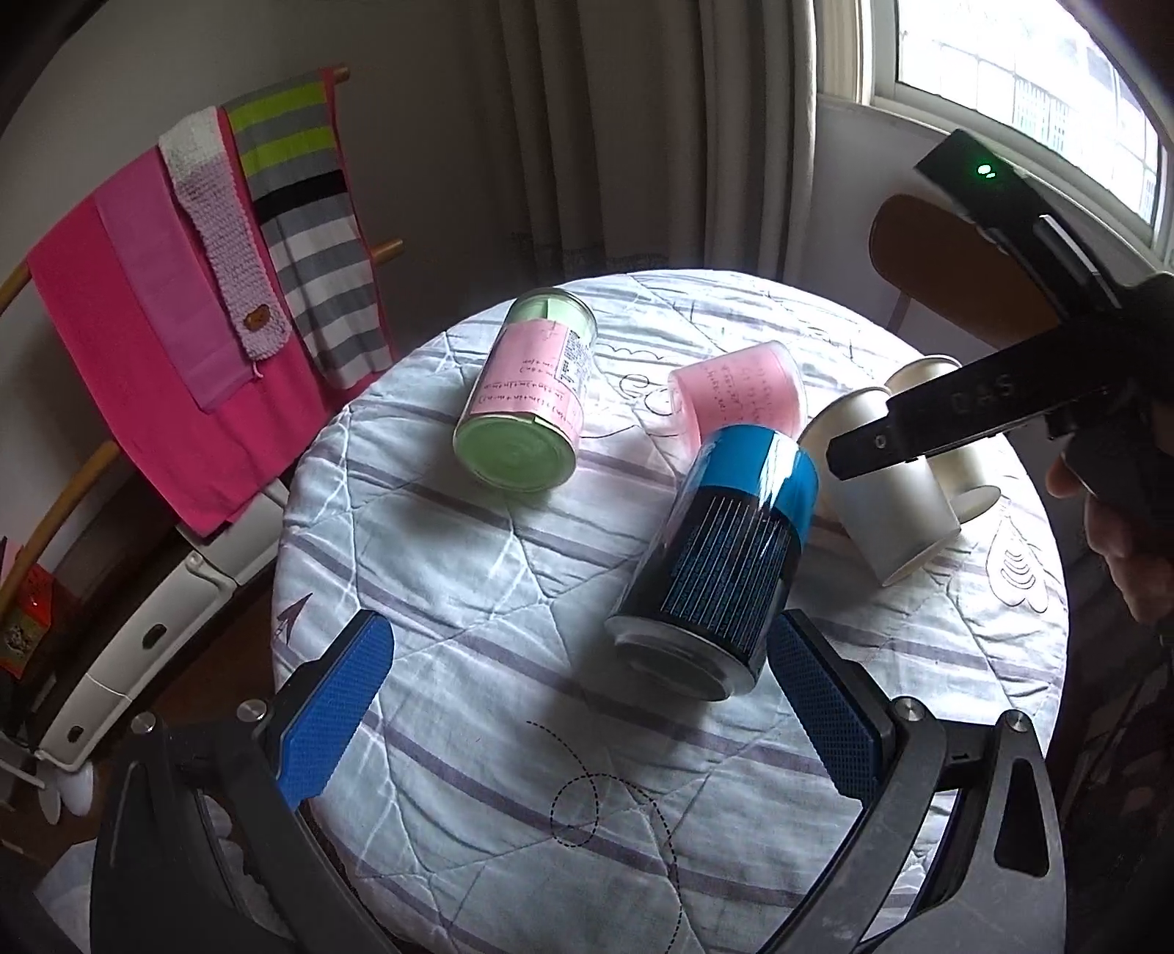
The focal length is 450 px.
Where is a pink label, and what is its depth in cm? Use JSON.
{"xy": [536, 369], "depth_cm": 23.2}
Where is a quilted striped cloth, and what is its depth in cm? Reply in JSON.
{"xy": [312, 177], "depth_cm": 61.5}
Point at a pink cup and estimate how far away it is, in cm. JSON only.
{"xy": [752, 385], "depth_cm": 22.4}
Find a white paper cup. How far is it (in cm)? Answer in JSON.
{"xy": [894, 511], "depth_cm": 16.8}
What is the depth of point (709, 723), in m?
0.167
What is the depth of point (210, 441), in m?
0.700
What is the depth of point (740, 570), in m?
0.151
